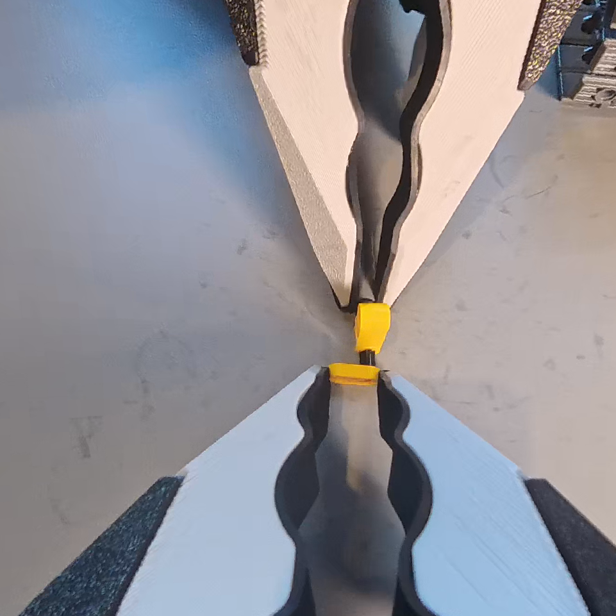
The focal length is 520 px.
Prompt: Estimate the camera's range to the surface at (454, 160). (Unit: cm) Leave out the unit.
Response: 13.7

Prompt: How far away from the viewer does the surface at (265, 7) sit, in cm? Leave out the unit.
Response: 12.5

Prompt: Quick one: depth of the surface at (470, 463), in cm? Leave out the unit.
Response: 9.1

Prompt: In this picture, how far from the camera is the surface at (329, 568), in cm? Leave out the unit.
Response: 13.1

Prompt: How far does the camera sit from the surface at (218, 13), in cm? Leave out the unit.
Response: 21.7

